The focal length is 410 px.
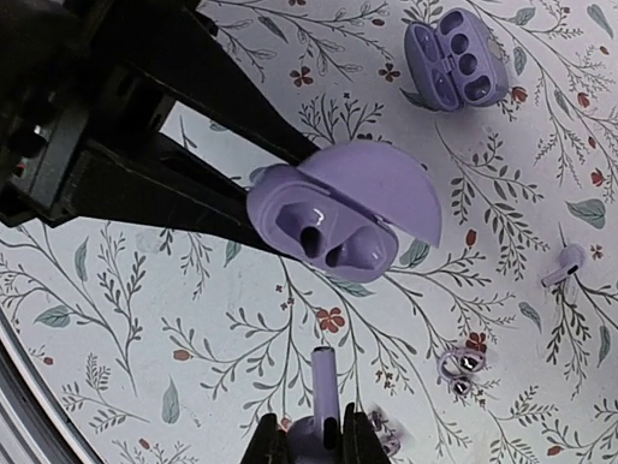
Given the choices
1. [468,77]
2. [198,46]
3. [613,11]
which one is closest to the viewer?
[198,46]

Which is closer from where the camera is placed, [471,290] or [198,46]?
[198,46]

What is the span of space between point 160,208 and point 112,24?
53 millimetres

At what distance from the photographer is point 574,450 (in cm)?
21.0

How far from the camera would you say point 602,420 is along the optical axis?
0.211m

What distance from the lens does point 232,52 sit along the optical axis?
0.806 feet

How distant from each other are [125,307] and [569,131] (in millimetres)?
308

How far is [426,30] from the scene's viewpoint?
0.739 feet

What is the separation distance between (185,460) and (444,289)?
19.1 centimetres

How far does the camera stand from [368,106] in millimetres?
238

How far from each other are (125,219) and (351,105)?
16.8cm

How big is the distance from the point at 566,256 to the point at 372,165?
188 mm

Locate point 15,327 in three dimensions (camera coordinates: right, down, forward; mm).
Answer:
(-211, 70, 238)

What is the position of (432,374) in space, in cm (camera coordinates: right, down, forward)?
(7.1, 8.3, 22.2)

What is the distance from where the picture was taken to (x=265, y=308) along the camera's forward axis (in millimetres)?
230

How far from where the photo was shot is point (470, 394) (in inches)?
8.62

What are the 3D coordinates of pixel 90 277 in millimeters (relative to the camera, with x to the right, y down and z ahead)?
(-140, 30, 237)

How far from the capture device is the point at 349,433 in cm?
8.0

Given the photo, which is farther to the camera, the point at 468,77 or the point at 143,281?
the point at 143,281

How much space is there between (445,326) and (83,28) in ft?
0.730

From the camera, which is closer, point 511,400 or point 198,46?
point 198,46

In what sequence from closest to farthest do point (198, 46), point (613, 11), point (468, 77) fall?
point (198, 46)
point (468, 77)
point (613, 11)

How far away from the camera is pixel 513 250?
22.5cm
